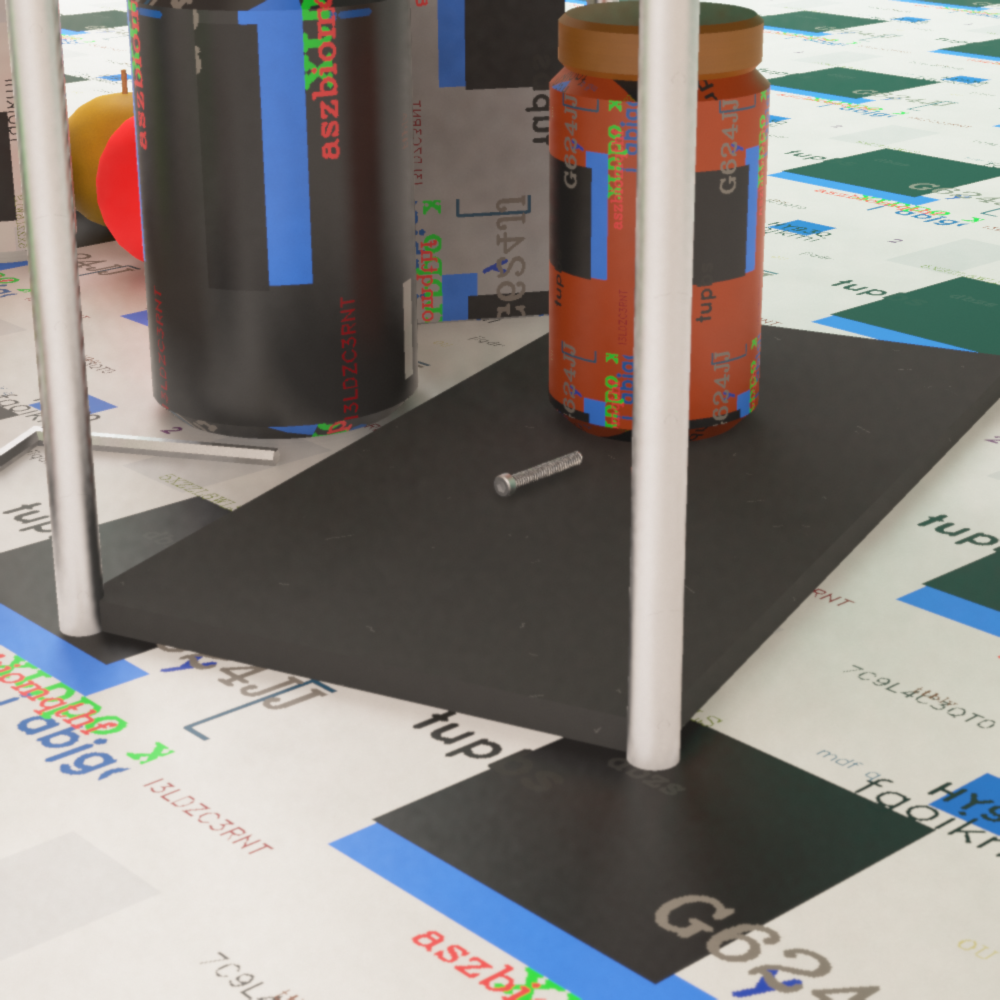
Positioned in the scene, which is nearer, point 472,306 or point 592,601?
point 592,601

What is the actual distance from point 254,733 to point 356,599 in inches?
2.33

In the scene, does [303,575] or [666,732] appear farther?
[303,575]

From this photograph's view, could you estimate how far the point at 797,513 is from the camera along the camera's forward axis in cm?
56.8

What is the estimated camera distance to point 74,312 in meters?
0.489

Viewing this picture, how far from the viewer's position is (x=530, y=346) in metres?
0.717

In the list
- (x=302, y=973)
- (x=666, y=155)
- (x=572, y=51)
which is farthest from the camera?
(x=572, y=51)

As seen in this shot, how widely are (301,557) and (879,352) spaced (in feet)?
0.827

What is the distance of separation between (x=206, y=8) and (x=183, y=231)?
2.65 inches

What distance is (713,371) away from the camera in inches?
24.09

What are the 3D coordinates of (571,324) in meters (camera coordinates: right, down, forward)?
(0.021, -0.051, 0.616)

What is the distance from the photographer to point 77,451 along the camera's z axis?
0.500 m

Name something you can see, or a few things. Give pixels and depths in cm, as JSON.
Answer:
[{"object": "jar", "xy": [608, 218], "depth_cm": 59.6}]

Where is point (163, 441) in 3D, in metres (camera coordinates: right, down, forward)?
(-0.101, -0.018, 0.637)

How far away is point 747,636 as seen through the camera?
1.633 feet

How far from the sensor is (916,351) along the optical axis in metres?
0.708

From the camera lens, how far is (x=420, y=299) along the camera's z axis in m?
0.768

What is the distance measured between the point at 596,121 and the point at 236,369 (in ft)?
0.444
